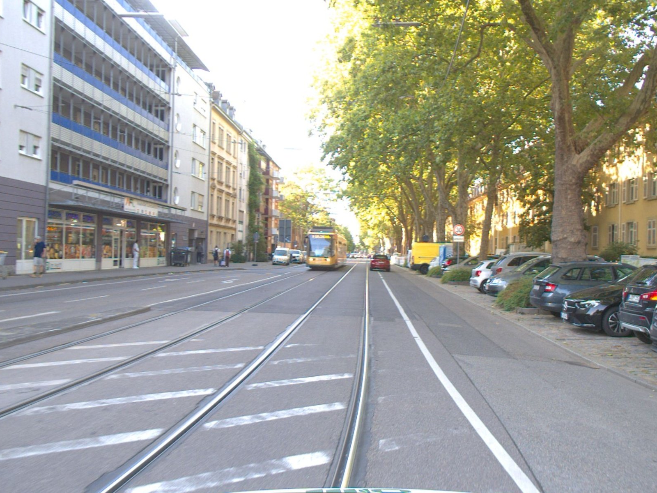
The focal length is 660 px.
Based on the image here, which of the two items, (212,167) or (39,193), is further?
(212,167)

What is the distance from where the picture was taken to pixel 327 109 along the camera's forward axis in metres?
55.8

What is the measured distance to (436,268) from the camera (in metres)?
46.3

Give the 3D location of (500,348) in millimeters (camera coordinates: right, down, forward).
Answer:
(3111, 1760, 12034)

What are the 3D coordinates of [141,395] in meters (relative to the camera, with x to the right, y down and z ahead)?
(-1.92, 1.45, 6.78)

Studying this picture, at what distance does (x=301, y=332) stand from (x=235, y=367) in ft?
13.7

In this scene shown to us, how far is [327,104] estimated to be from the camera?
55745 millimetres

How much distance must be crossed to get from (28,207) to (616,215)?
38981 mm

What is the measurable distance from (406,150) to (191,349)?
32.1 m

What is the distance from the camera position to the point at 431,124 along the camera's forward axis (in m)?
32.4

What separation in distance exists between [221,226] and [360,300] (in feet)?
157

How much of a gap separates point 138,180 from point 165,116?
5.21 meters

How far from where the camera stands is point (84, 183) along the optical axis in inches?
1386

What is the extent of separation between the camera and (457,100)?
2583 cm

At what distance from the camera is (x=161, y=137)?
48.3 m

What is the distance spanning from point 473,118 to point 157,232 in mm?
26357

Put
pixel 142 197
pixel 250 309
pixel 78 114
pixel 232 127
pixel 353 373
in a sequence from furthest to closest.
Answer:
pixel 232 127, pixel 142 197, pixel 78 114, pixel 250 309, pixel 353 373

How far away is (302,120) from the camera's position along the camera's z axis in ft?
226

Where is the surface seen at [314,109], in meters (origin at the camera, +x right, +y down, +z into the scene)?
(-1.39, -12.59, 64.04)

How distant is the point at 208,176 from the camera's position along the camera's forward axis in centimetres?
6219

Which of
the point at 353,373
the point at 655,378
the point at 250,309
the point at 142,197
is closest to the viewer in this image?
the point at 353,373

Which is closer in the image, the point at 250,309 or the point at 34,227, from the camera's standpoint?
the point at 250,309

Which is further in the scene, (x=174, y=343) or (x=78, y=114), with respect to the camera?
(x=78, y=114)
